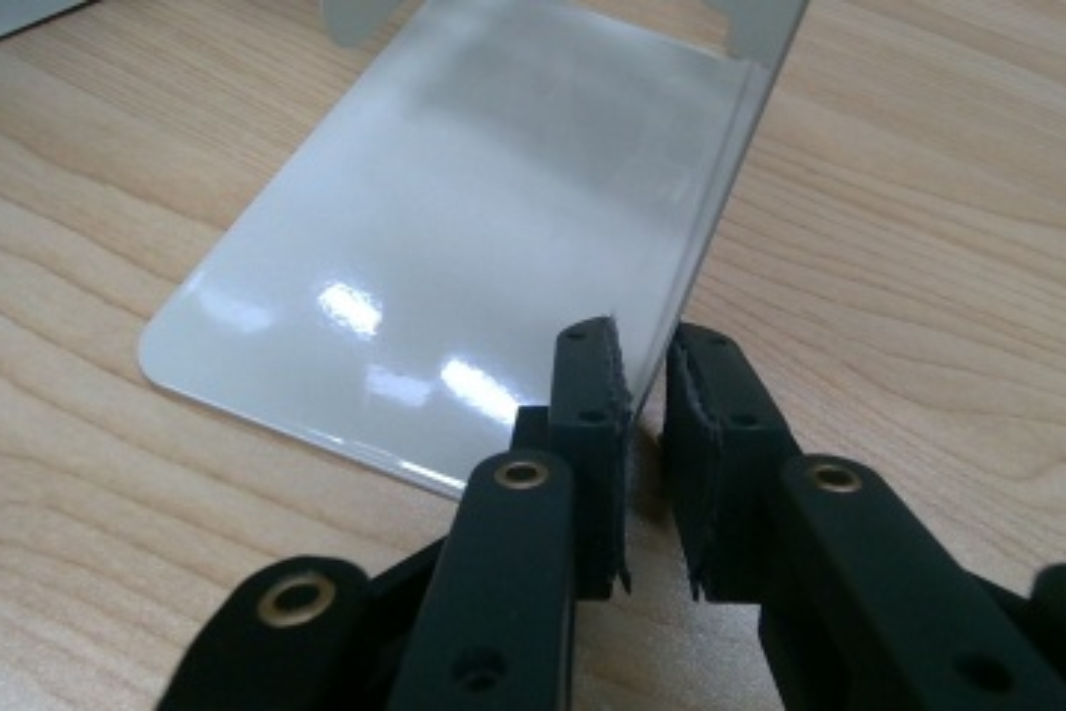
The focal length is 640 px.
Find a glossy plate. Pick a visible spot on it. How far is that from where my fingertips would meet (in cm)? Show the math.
Where the fingertips would meet: pixel (638, 404), depth ≈ 11.2 cm
Glossy plate: pixel (487, 211), depth ≈ 13.7 cm
Ahead = object depth - fingertip depth = 13.7 - 11.2 = 2.5 cm
Right of the fingertips ≈ -3.0 cm
Down from the fingertips ≈ -3.9 cm
Distance = √(ahead² + right² + down²) = √(2.5² + (-3.0)² + (-3.9)²) = 5.5 cm
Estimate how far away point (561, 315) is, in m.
0.126
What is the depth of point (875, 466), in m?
0.115
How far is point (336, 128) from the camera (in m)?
0.145
